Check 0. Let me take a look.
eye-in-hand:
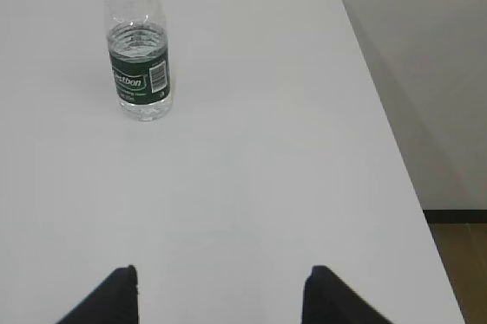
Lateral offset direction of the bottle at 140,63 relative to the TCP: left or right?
Left
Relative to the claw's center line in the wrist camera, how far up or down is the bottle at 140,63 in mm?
Up by 18 millimeters
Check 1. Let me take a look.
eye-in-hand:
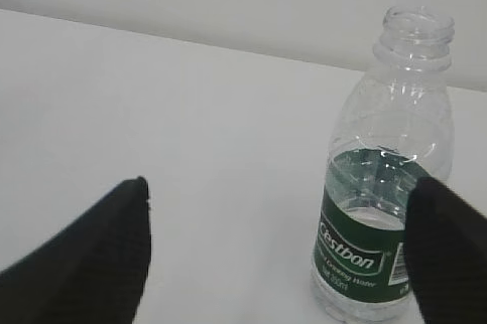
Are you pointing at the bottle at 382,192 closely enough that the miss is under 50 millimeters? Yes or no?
No
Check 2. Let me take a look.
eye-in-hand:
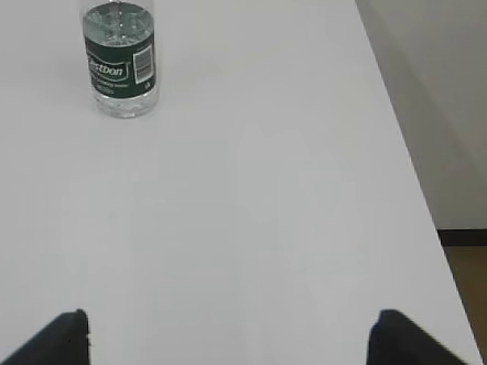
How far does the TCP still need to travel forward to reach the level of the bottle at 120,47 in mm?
331 millimeters
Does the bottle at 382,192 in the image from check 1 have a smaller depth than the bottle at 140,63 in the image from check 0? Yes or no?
Yes
